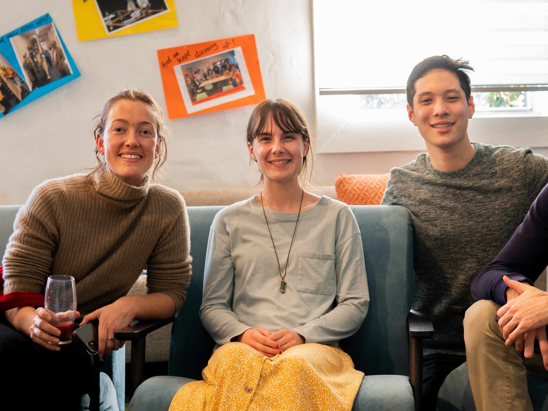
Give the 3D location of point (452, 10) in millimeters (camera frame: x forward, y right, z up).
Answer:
(3377, 998, 1090)

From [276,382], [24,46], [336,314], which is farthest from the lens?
[24,46]

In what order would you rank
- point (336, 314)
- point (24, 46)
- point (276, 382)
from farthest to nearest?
point (24, 46) → point (336, 314) → point (276, 382)

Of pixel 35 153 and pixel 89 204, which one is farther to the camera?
pixel 35 153

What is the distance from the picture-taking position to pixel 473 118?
341 cm

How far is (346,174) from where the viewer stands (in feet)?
11.1

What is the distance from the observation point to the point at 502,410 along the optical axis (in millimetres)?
1411

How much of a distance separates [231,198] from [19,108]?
1200 mm

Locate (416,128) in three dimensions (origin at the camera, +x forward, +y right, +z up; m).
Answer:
(3.42, 0.81, 0.44)

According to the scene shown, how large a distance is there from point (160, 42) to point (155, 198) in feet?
5.60

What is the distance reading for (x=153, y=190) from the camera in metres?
1.93

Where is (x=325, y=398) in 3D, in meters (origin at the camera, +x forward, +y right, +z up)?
(1.40, 0.12, -0.45)

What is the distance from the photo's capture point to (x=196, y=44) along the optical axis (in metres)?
3.37

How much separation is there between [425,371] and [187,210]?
3.05 feet

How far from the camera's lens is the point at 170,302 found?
178 cm

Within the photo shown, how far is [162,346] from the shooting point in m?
2.81

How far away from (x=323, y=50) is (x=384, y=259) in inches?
71.4

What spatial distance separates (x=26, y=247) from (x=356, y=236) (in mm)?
927

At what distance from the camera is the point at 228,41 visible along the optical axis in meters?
3.38

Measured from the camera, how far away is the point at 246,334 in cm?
164

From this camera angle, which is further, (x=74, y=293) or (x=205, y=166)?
(x=205, y=166)

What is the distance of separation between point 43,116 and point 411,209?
87.4 inches
